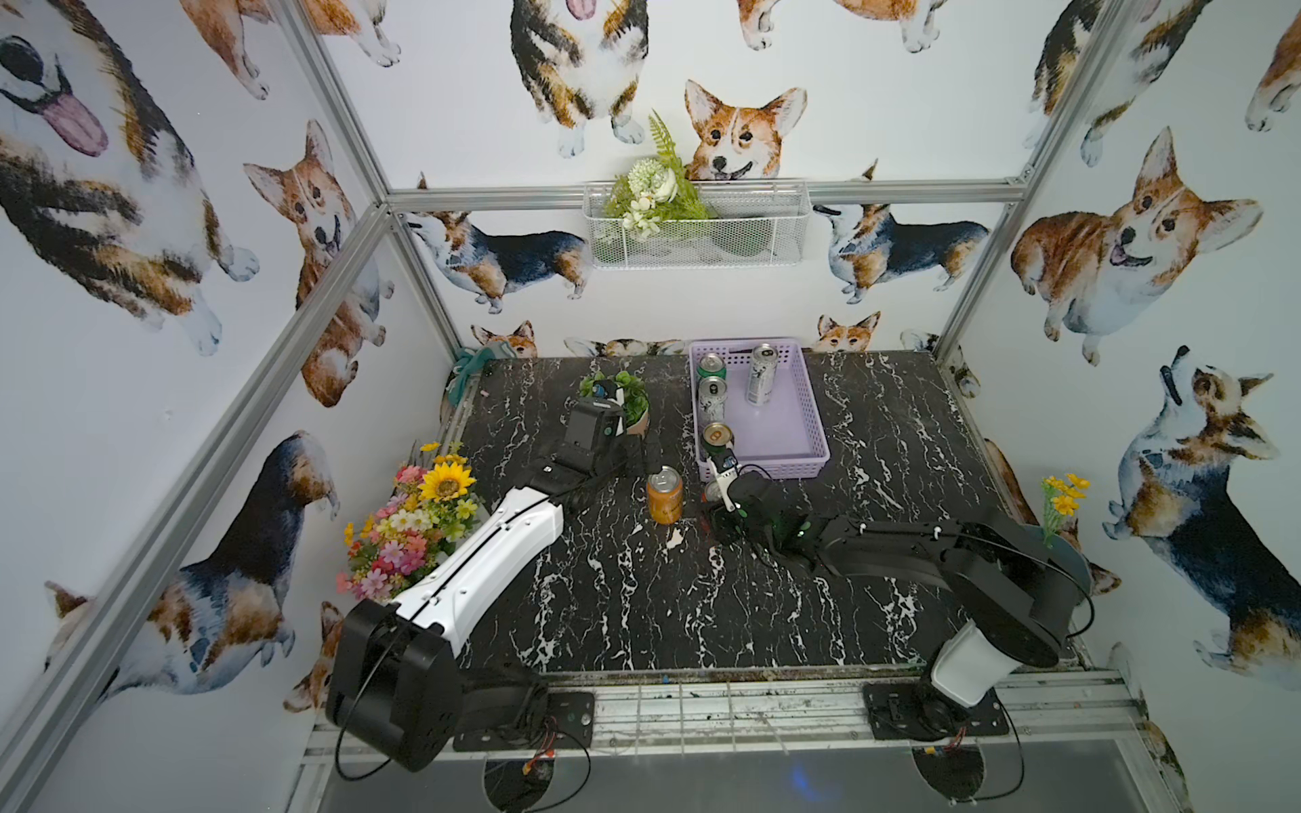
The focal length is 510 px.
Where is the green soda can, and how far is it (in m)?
(711, 364), 1.074 m
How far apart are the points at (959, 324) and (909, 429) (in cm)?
29.6
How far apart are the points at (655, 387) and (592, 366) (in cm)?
16.9
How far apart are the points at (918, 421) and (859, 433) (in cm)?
14.2
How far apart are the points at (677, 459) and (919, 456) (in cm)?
50.4
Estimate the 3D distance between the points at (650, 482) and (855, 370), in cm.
61.7
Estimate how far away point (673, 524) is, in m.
0.959
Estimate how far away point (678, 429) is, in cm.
110.6
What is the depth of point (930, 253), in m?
1.080
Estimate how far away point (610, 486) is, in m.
1.014
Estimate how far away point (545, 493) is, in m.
0.562
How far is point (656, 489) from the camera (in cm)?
89.2
